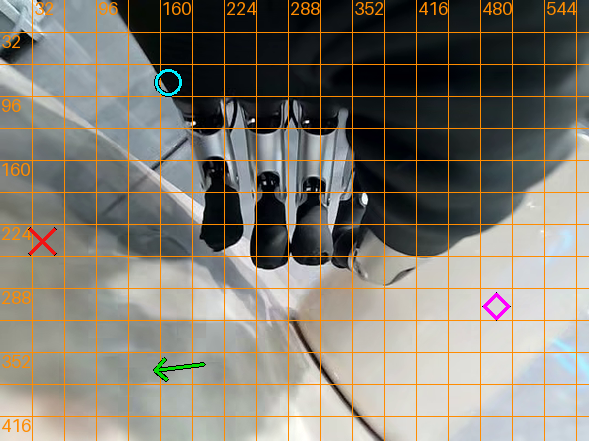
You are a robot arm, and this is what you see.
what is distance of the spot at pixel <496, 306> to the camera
15.4 cm
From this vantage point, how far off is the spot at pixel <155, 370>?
6.3 cm
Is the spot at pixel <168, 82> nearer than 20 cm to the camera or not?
yes
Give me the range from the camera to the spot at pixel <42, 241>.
6.1 cm
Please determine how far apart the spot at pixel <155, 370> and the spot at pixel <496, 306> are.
16.5 cm
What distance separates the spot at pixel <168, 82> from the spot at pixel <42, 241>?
4.6 cm
